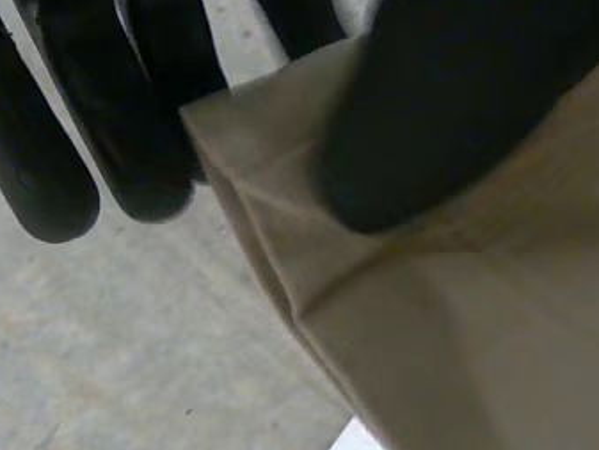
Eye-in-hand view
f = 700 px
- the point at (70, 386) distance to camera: 430 millimeters
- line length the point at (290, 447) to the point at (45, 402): 161 millimeters
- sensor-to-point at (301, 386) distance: 475 millimeters
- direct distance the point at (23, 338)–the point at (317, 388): 196 millimeters
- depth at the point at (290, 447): 460 millimeters
